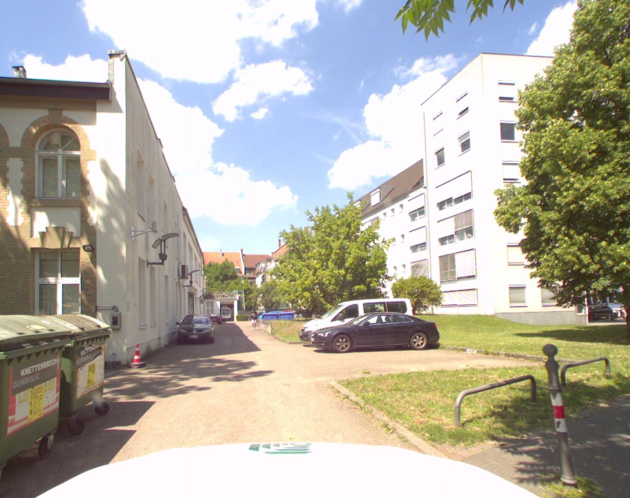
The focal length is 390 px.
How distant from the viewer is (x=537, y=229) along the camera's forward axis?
56.8ft

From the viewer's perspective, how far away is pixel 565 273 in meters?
14.6

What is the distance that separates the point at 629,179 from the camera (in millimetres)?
13965

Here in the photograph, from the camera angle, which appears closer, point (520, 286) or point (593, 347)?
point (593, 347)

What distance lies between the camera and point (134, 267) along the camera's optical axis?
37.1ft

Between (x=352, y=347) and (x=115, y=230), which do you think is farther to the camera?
(x=352, y=347)

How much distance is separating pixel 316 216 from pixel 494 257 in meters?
13.8

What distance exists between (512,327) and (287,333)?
13.4m

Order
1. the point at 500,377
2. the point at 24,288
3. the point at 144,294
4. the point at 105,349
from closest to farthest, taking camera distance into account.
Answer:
the point at 105,349 < the point at 500,377 < the point at 24,288 < the point at 144,294

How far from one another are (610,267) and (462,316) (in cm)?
1589

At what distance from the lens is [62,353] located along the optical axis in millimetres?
3868

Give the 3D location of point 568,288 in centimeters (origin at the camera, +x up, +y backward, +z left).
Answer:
(-150, -1503, -903)

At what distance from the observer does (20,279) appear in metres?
9.75

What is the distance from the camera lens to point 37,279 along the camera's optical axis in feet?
33.1

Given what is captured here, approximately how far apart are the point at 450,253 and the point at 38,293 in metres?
30.9

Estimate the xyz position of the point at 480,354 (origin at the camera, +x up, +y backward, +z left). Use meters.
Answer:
(-3.16, -12.01, -4.91)

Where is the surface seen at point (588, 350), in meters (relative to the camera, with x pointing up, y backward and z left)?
(-3.03, -12.24, -8.05)

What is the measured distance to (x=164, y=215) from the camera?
18.1 meters

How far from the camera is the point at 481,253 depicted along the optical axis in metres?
31.3

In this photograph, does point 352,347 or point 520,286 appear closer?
point 352,347

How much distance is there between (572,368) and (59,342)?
9070 millimetres

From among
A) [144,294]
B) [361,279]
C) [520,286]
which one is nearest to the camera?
[144,294]

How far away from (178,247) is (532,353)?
19.1m
